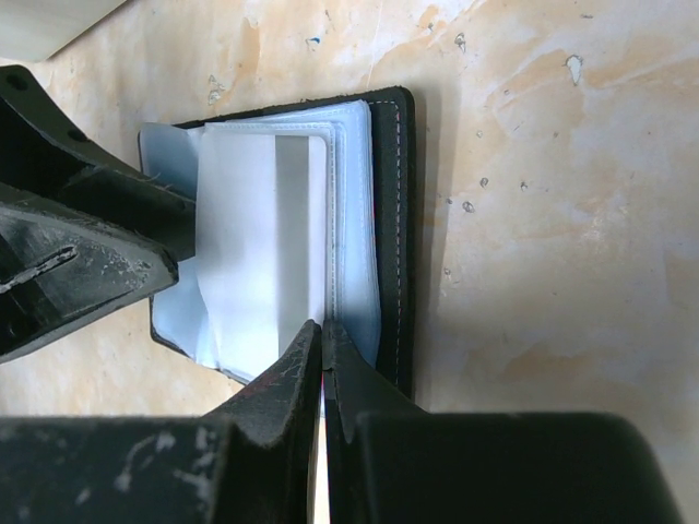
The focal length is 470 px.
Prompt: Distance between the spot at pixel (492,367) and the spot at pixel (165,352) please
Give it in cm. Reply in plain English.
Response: Around 17.5 centimetres.

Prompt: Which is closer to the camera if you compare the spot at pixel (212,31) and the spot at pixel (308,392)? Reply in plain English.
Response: The spot at pixel (308,392) is closer to the camera.

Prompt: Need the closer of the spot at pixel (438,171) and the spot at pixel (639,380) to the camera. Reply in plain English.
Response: Going with the spot at pixel (639,380).

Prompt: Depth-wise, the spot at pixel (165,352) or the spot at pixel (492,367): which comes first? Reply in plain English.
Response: I'd say the spot at pixel (492,367).

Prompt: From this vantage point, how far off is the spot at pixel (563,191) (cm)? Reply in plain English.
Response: 11.0 centimetres.

